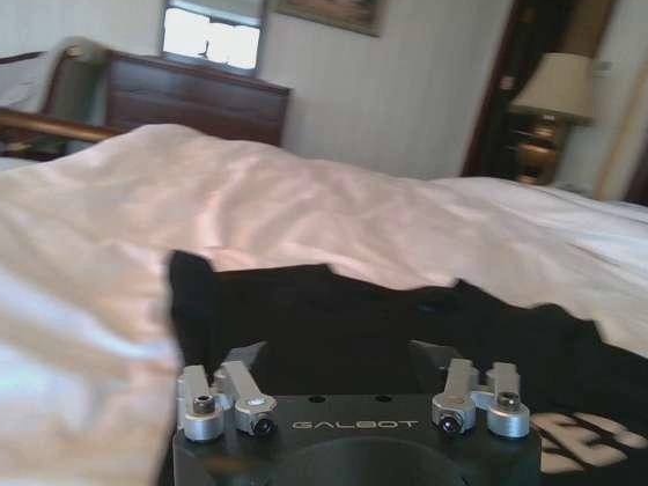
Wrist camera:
Find the depth of point <520, 229>.
I'd say 3.3 ft.
What distance separates point <595, 427> from the camera?
I'd estimate 1.1 ft.
Point <37, 299> — depth?
The camera is 1.0 ft from point <37, 299>.
Judging from the image, how far is point <595, 427> from point <37, 299>?
Straight line: 1.4 ft.
depth of point <620, 8>
7.9 ft from the camera.
What distance is there between point <620, 8> and point <146, 66>?
My estimate is 8.7 ft.
Compared with point <437, 52>, is point <146, 66> farther from the camera? Yes or no?
no
